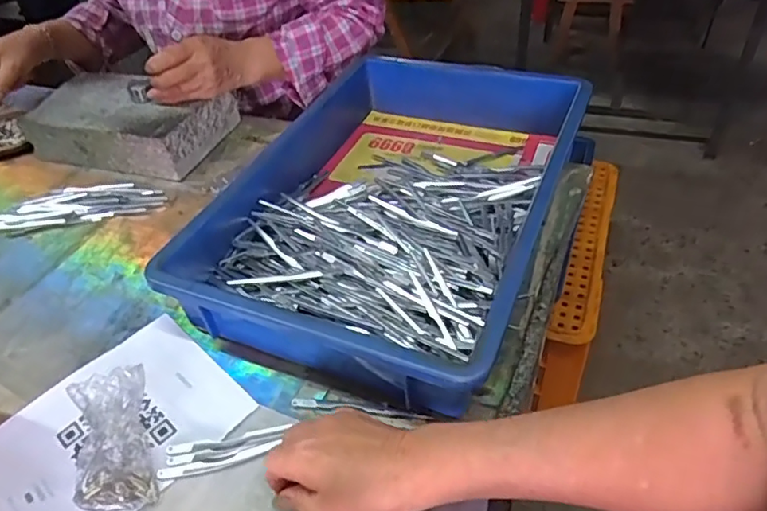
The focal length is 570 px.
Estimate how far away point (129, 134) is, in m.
0.719
